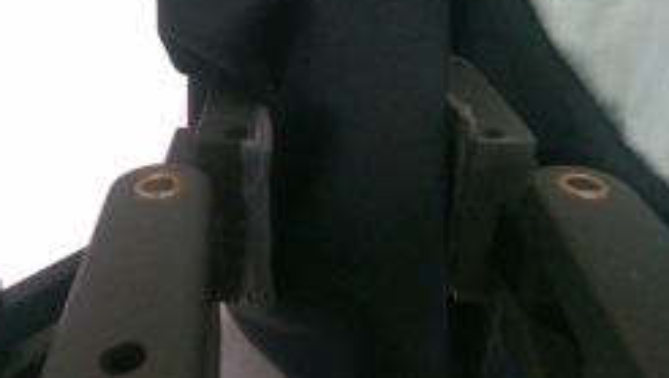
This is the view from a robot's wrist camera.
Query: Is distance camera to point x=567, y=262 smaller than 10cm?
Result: yes
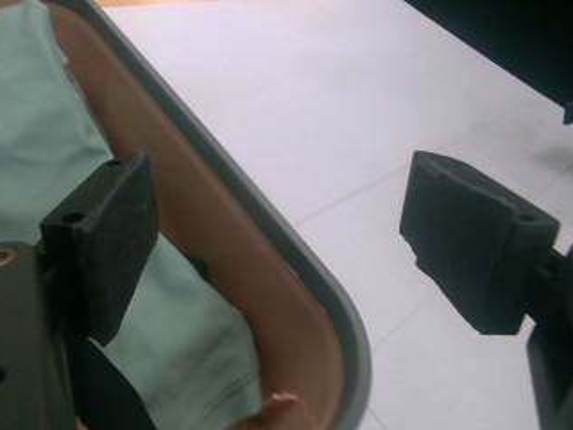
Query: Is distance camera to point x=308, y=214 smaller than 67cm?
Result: yes
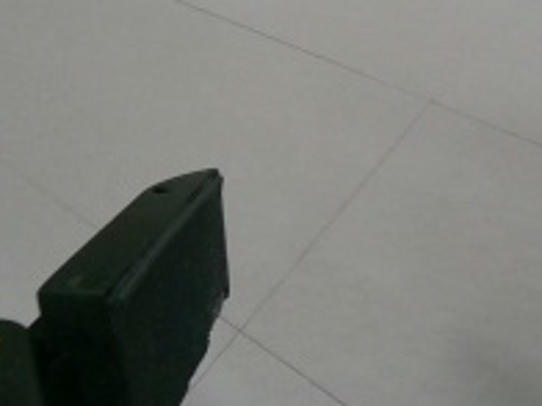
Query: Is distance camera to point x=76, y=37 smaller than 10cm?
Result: no
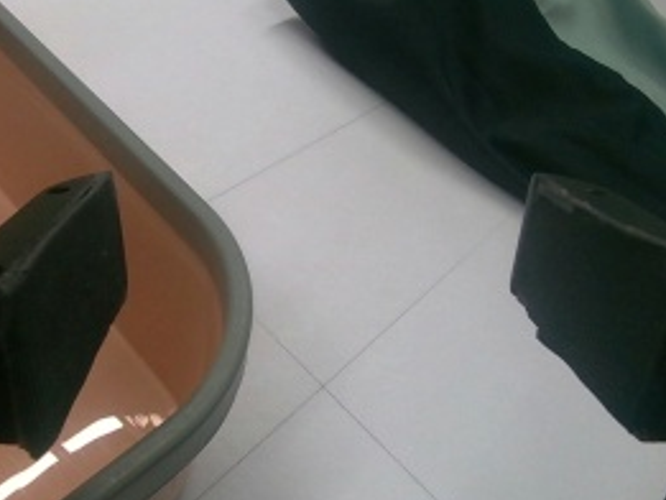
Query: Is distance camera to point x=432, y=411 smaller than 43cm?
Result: yes
